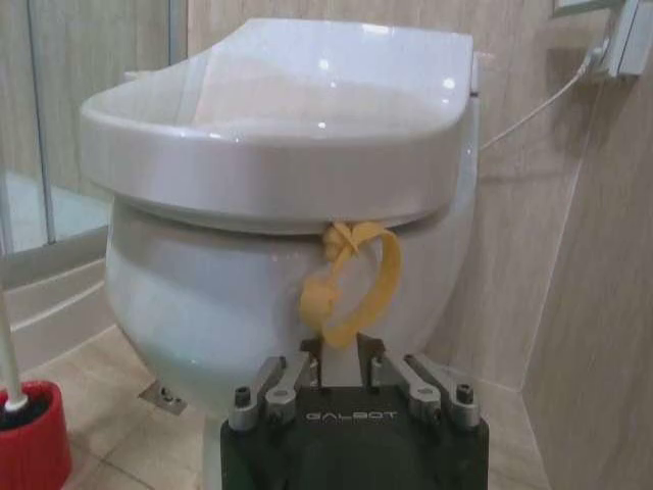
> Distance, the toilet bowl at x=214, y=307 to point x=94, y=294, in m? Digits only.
0.778
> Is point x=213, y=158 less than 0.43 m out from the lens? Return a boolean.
True
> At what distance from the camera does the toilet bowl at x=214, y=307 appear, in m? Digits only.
0.216
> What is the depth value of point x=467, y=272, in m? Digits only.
0.814
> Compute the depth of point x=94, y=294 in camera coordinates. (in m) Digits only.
0.806
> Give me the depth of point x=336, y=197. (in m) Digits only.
0.204
